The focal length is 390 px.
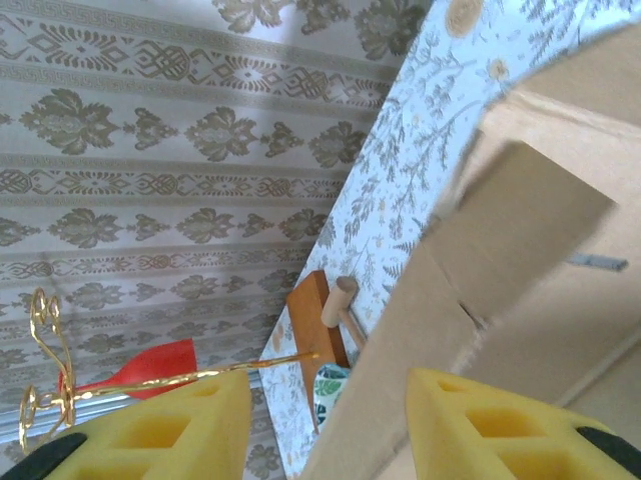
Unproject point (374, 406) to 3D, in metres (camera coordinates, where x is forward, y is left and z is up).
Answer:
(0.169, -0.022, -0.072)

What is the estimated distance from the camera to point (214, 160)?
0.429 metres

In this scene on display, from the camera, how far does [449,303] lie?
0.132m

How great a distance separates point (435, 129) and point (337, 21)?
0.132 meters

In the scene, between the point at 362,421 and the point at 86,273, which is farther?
the point at 86,273

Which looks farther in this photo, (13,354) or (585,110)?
(13,354)

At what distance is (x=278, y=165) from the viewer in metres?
0.464

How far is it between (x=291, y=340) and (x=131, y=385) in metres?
0.278

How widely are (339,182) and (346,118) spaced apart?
100 millimetres

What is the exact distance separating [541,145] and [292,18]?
27.9 centimetres

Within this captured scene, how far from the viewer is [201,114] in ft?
1.250

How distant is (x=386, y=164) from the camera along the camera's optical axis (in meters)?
0.421

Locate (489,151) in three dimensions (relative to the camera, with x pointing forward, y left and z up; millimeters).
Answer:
(131, -56, 30)

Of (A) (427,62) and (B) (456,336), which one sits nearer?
(B) (456,336)

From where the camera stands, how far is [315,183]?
1.664ft

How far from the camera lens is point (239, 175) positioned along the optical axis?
1.502 ft

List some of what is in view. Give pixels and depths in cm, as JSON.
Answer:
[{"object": "small wooden mallet", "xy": [341, 303], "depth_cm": 48.1}]

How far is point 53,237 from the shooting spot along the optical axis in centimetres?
43.9
